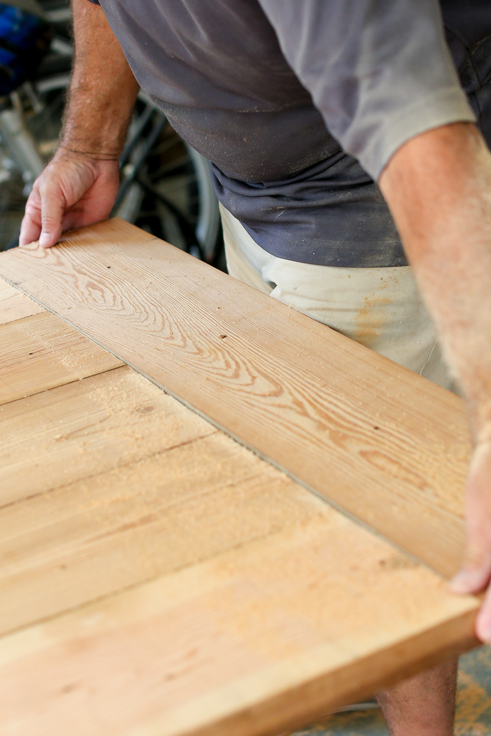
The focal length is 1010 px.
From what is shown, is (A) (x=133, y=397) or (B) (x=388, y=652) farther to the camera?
(A) (x=133, y=397)

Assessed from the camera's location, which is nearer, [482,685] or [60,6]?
[482,685]

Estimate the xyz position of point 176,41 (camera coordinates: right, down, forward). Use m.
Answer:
(-0.07, -0.36, 1.08)

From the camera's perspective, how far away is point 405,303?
127cm

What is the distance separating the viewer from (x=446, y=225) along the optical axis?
0.76m

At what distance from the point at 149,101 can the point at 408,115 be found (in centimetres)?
216

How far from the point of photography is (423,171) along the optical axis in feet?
2.52

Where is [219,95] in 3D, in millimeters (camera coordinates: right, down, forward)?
(-29, -308, 1127)

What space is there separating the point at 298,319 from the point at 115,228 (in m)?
0.45

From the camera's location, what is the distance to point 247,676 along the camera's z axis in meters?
0.68

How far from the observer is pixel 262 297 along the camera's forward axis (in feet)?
3.99

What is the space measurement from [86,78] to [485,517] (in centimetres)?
102

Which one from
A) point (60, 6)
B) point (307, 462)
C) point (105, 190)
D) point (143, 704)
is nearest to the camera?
point (143, 704)

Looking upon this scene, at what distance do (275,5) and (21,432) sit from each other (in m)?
0.47

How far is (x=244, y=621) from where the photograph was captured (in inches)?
28.4

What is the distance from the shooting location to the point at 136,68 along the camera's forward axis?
1224mm

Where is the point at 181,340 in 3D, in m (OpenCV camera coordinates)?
(-0.07, -0.03, 1.13)

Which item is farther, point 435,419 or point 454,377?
point 435,419

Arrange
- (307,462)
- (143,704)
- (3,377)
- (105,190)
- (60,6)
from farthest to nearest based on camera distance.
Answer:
(60,6)
(105,190)
(3,377)
(307,462)
(143,704)

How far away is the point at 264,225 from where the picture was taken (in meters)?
1.33

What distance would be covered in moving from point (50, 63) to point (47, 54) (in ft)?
0.41

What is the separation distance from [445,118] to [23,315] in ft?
2.15

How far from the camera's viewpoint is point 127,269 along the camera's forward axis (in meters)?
1.34
